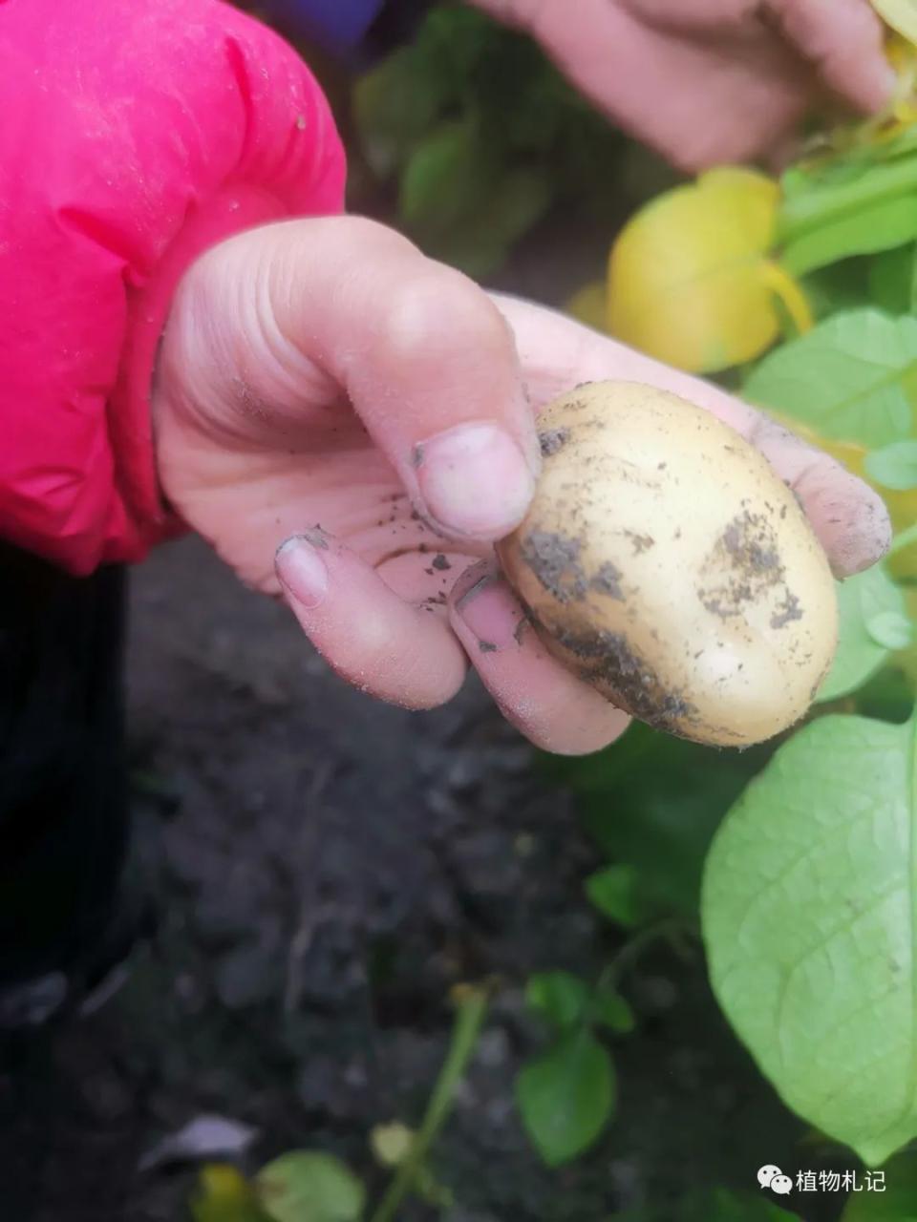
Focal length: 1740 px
To pick up the potato with soil near x=673, y=567, how wide is it across?
3.5 centimeters
The potato plant leaf near x=701, y=273 from the potato with soil near x=673, y=567, distance?
8.9 centimeters
Before I do anything, I need to know how wide the small green leaflet near x=566, y=1096 is.
1.8 centimeters
How wide should I open the fingers to get around the potato plant leaf near x=701, y=273?
3.4 centimeters
Which has more distance from the camera: the potato with soil near x=673, y=567 or the small green leaflet near x=566, y=1096?
The small green leaflet
